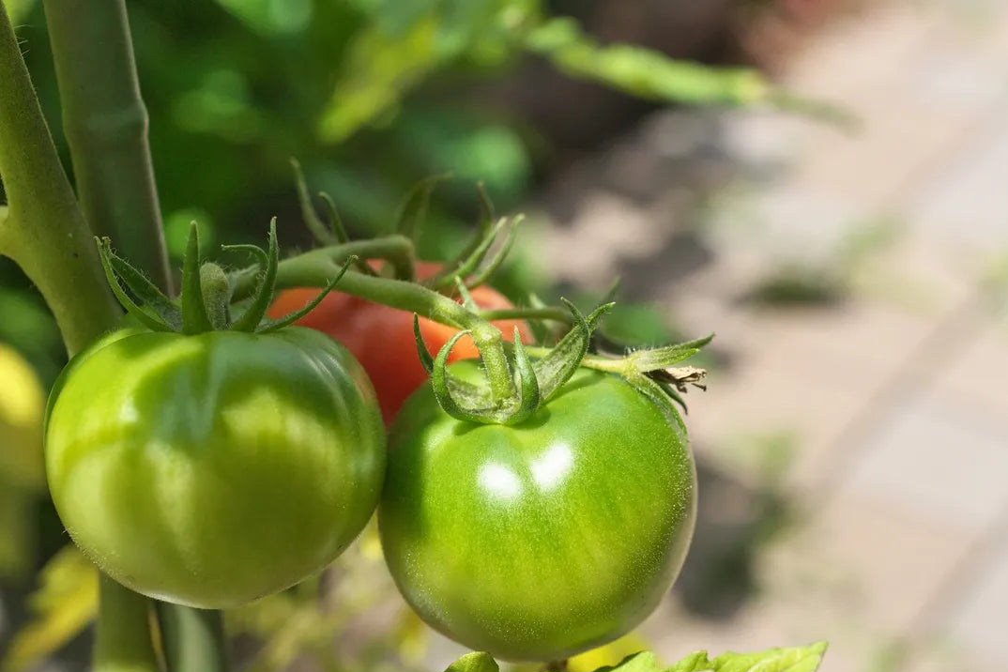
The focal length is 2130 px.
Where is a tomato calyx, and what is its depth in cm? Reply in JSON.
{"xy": [206, 290], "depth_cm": 38.8}
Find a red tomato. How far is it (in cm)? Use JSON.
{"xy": [390, 335], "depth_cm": 44.7}
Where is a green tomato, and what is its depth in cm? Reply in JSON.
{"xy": [214, 461], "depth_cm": 37.5}
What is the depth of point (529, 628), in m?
0.40
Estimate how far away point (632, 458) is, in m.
0.41
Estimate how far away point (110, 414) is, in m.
0.38
